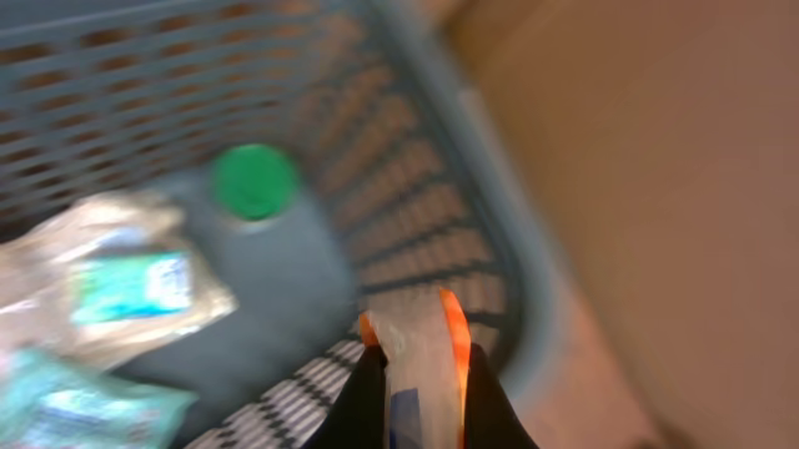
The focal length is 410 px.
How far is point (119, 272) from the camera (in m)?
0.319
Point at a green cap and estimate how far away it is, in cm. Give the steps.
Pixel: (256, 181)
Endpoints: (214, 182), (297, 182)
Apparent size = 297 - 214 = 83 px
Physical size ≈ 7.0 cm
Depth = focal length · physical size / apparent size = 410 · 7.0 / 83 = 34.6 cm
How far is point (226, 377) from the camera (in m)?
0.385
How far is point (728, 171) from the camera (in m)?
0.413
